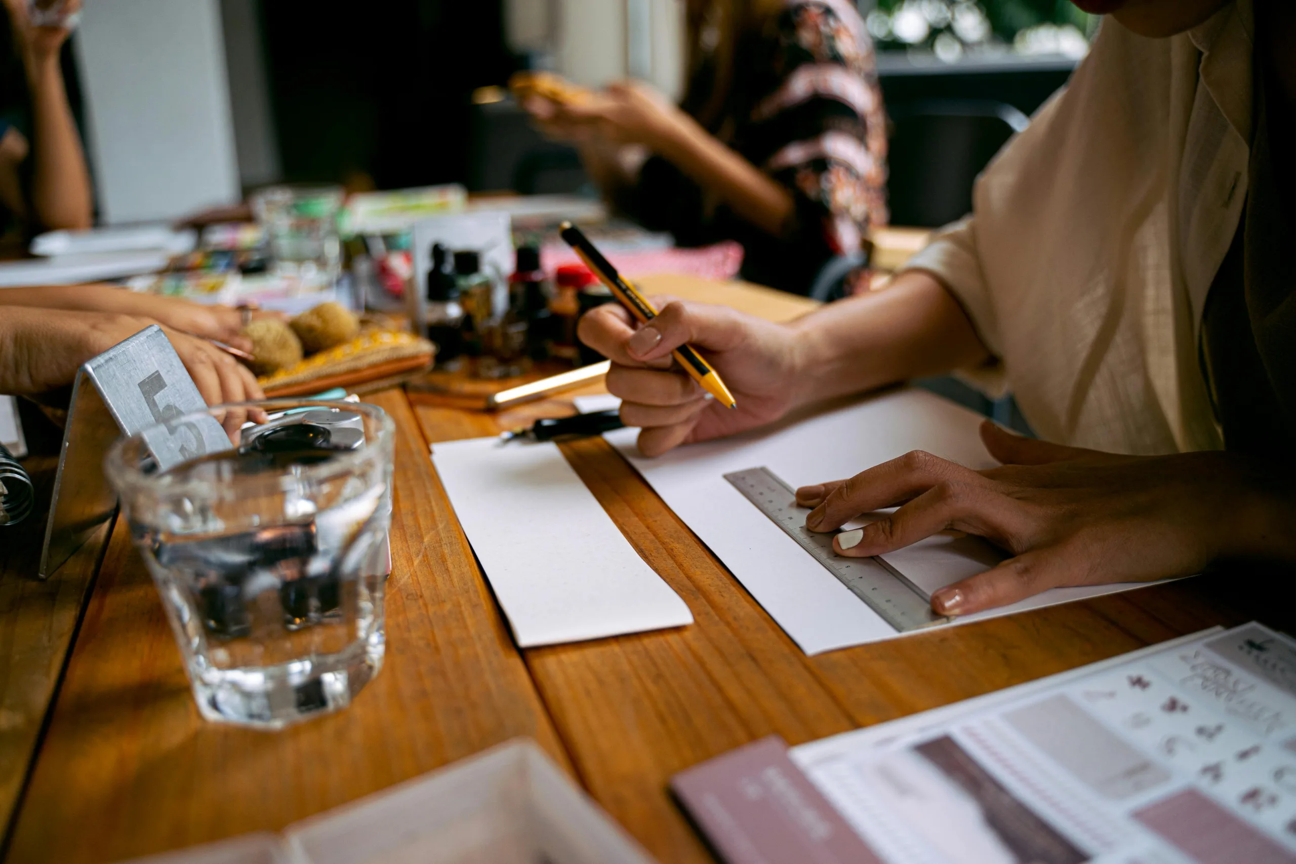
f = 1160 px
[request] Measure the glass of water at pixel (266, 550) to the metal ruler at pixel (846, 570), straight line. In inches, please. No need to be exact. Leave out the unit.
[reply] 8
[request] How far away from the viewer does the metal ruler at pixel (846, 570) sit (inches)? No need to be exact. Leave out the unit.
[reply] 18
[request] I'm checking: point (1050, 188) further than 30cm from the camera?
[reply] yep
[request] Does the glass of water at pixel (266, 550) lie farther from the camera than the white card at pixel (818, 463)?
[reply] nope
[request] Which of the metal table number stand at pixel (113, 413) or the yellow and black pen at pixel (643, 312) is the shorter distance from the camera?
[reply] metal table number stand
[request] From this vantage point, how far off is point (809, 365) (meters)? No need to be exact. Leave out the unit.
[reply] 0.60
